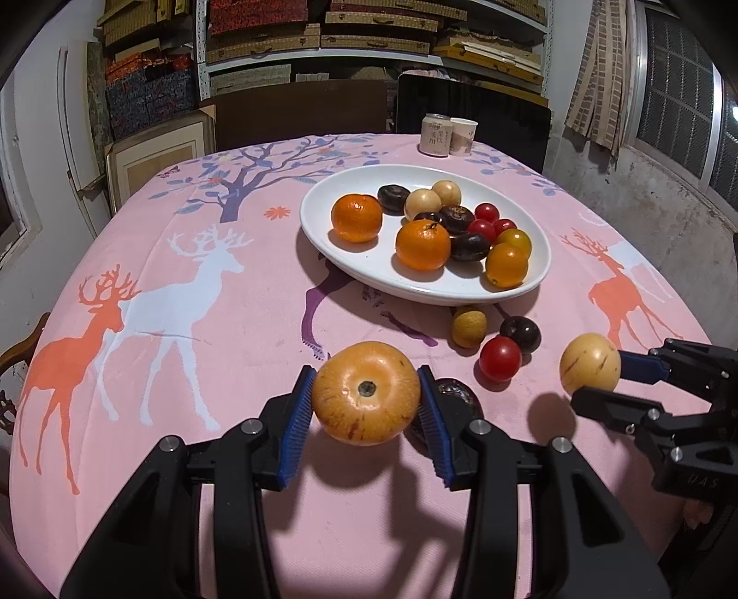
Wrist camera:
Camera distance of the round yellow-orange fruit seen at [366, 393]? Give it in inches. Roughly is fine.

4

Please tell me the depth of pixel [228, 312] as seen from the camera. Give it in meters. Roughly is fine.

0.21

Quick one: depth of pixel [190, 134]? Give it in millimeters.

956

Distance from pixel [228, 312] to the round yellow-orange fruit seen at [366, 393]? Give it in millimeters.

153

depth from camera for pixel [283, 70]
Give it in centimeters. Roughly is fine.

96

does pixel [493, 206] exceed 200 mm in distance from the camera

yes

